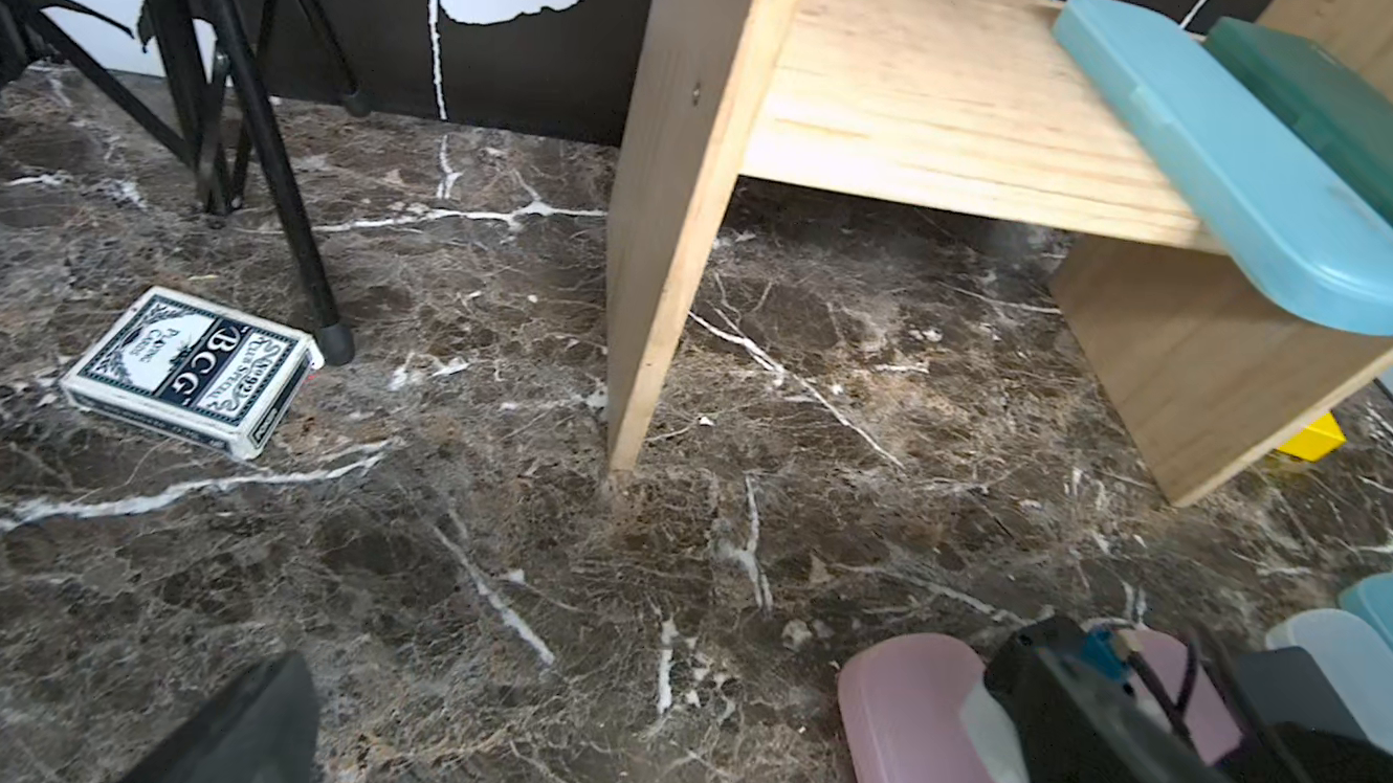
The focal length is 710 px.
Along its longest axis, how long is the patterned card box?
About 9.6 centimeters.
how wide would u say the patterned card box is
6.8 centimeters
